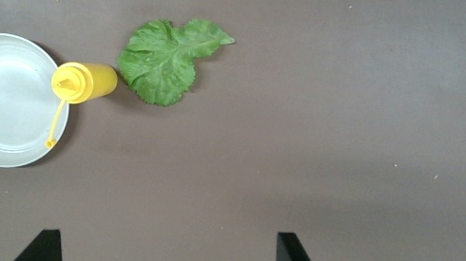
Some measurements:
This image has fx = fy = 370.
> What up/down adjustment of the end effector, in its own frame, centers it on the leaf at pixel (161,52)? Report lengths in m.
up 0.095
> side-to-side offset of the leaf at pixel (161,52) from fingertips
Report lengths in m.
left 0.037
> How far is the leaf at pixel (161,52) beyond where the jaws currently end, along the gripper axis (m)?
0.384
